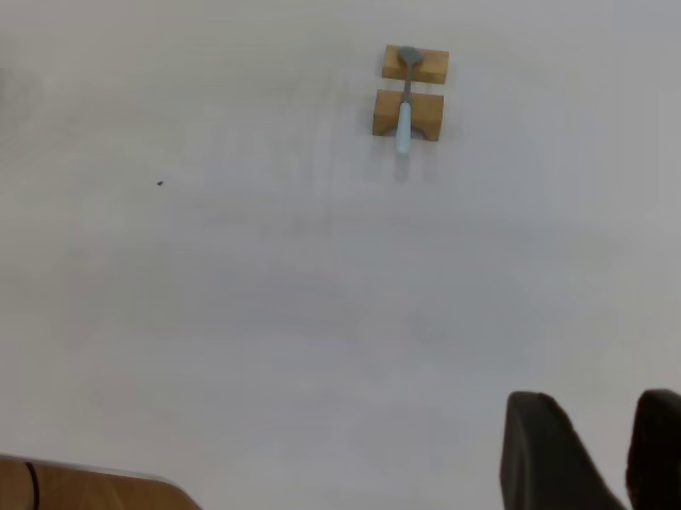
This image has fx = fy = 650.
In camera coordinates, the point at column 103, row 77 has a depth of 62 cm.
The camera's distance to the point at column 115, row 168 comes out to 57 cm.
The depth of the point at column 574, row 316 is 50 cm.
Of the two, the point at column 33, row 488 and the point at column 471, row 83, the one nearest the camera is the point at column 33, row 488.
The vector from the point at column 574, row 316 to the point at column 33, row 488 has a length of 40 cm.
